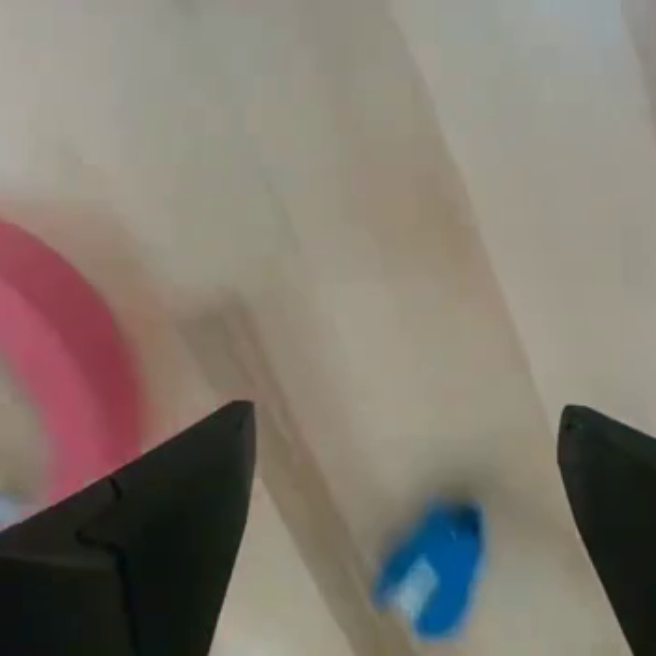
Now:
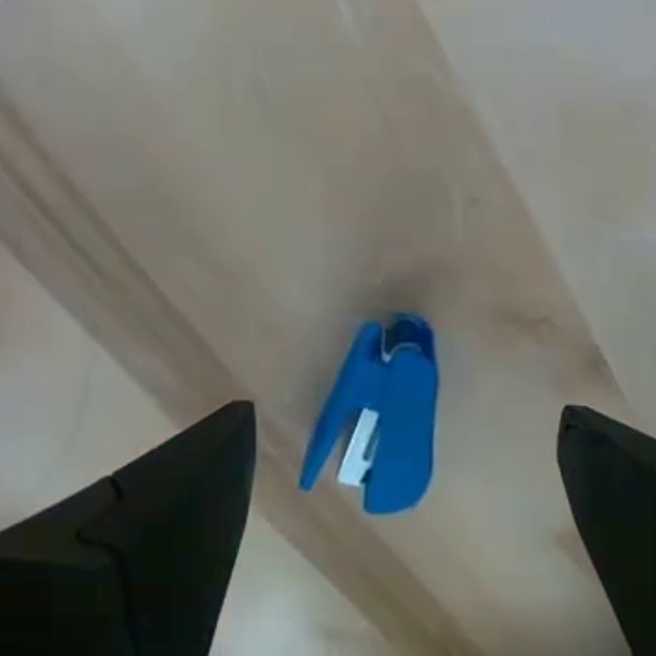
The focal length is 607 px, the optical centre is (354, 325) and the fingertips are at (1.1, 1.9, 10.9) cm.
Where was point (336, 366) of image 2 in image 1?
[410, 530]
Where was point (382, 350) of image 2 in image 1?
[449, 529]
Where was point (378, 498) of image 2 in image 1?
[428, 624]
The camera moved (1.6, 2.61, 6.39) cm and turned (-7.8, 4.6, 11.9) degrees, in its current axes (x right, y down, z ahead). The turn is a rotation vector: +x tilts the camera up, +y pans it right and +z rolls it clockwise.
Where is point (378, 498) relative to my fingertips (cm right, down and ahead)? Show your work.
In image 1: (428, 624)
Lens distortion: small
Without the rotation = (428, 624) rotated by (7.8, -4.6, -11.9) degrees = (425, 510)
Shift in x = 425 - 378 = 47 px
Pixels from centre = 425 - 354 = 71 px
Depth = (focal length * move right - pixels from centre * move ahead) / shift = (607 * 1.6 - 71 * 6.39) / 47 = (971.2 - 453.69) / 47 = 517.51 / 47 = 11.0 cm
Right of the camera = (x - centre x) * depth / focal length = (378 - 354) * 11.0 / 607 = 0.4 cm
Down from the camera = (y - centre y) * depth / focal length = (498 - 325) * 11.0 / 607 = 3.1 cm
From the fingertips = (right, down, depth) - fingertips = (0.4, 3.1, 11.0) - (1.1, 1.9, 10.9) = (-0.7, 1.2, 0.1) cm
Between the fingers? maybe
